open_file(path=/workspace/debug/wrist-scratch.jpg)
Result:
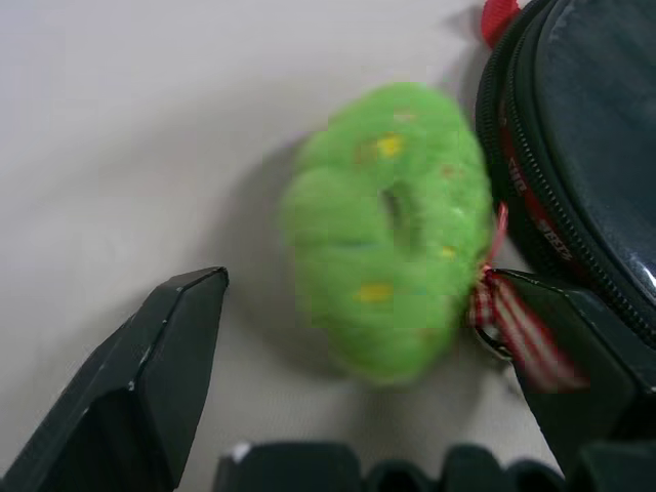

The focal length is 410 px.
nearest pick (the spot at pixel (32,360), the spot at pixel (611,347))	The spot at pixel (611,347).
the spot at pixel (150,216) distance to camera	11.3 cm.
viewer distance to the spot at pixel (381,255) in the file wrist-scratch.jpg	8.5 cm.
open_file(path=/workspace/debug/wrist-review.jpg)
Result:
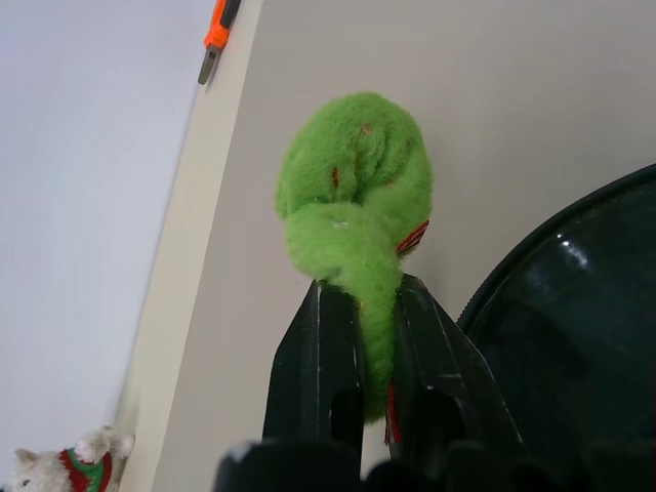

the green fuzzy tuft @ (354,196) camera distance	9.7 cm.
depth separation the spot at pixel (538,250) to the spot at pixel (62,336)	39.7 cm.
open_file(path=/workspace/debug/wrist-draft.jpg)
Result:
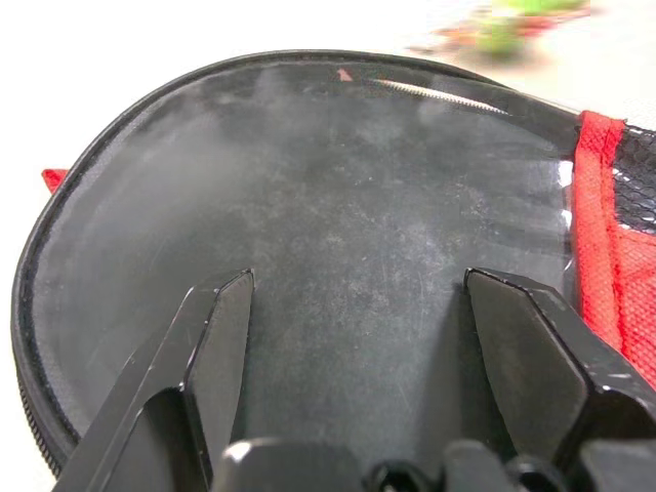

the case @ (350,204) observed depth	13.3 cm.
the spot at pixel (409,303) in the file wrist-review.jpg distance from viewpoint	7.4 cm.
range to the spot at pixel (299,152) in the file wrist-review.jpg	9.4 cm.
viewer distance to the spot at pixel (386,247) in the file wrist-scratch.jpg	8.7 cm.
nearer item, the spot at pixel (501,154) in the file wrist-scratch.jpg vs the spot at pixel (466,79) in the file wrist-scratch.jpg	The spot at pixel (501,154) in the file wrist-scratch.jpg.
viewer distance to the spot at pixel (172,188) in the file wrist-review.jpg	60.4 cm.
